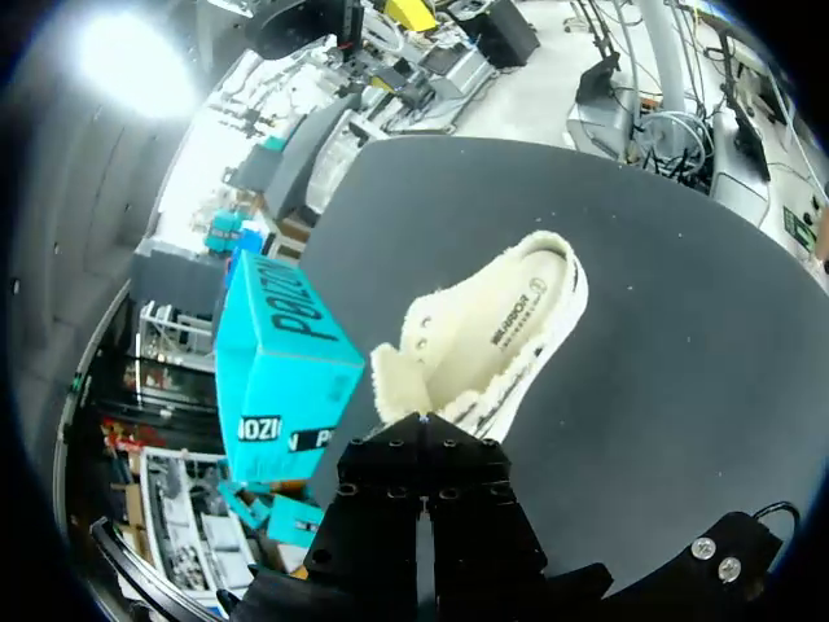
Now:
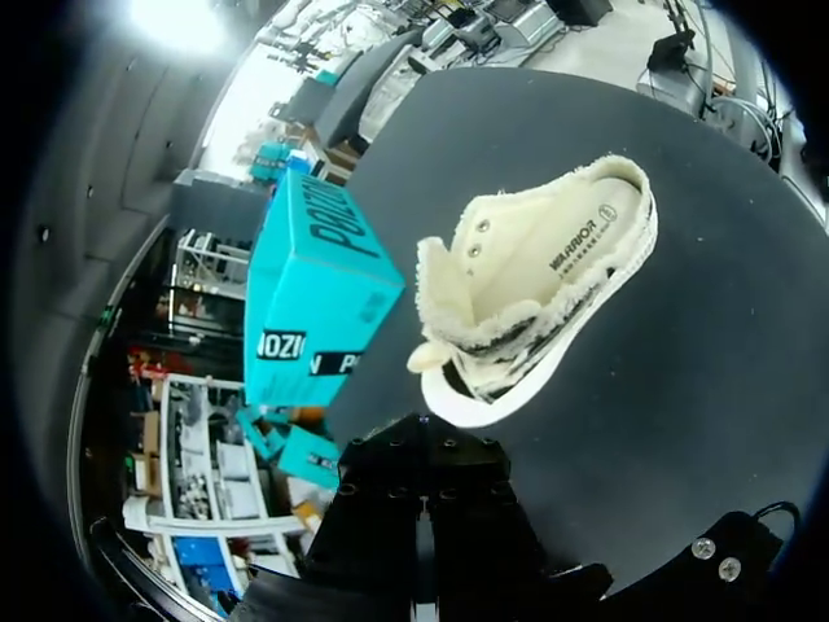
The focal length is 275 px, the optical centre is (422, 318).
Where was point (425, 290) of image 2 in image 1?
[382, 395]
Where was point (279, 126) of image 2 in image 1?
[230, 192]
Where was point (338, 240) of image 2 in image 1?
[299, 328]
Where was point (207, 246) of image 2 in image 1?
[169, 317]
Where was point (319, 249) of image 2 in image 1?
[283, 340]
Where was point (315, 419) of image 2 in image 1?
[297, 488]
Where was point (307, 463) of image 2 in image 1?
[296, 529]
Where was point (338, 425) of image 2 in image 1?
[321, 492]
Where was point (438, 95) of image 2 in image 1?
[380, 169]
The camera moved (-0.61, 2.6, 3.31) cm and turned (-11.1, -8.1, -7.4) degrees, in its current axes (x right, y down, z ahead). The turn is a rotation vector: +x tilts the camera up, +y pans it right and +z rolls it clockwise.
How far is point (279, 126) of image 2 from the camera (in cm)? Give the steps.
Same point in image 1: (230, 192)
Lens distortion: too large to triangulate
Depth ≈ 340.1 cm
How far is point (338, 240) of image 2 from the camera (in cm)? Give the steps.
Same point in image 1: (299, 328)
Lens distortion: too large to triangulate
Depth ≈ 33.9 cm
